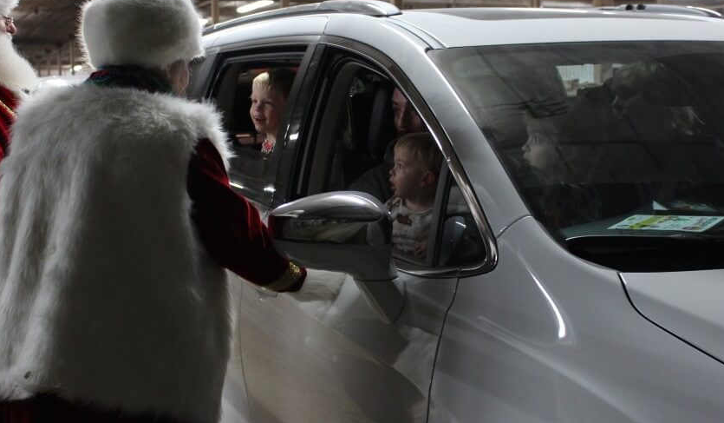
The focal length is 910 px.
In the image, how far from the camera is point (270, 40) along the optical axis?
2847 millimetres

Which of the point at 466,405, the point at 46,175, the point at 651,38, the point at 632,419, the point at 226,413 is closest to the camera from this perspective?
the point at 632,419

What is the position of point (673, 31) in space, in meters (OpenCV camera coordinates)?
(0.79, -0.45, 2.29)

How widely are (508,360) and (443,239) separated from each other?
45 centimetres

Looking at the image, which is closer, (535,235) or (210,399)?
(535,235)

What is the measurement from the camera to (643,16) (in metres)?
2.48

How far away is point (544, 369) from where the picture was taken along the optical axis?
1.41m

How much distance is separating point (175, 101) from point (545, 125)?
0.79m

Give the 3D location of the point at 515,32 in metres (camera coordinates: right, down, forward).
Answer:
(0.36, -0.42, 2.13)

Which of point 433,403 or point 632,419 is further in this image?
point 433,403

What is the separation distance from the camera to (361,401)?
6.16 feet

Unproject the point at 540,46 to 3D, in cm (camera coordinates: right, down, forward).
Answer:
(41, -38, 209)

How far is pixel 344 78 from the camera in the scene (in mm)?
2424

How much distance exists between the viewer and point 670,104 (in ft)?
6.79

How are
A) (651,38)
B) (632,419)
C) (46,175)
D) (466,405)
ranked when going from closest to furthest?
(632,419)
(466,405)
(46,175)
(651,38)

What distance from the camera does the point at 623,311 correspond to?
1.39 m

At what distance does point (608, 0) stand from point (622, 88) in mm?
9428

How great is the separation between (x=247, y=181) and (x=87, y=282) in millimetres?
1019

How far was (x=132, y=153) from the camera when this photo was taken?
1.84 metres

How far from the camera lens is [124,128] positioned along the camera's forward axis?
1.85m

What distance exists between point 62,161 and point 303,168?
29.0 inches

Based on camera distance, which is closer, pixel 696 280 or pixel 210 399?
pixel 696 280

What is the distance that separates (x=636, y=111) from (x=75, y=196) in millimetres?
1223
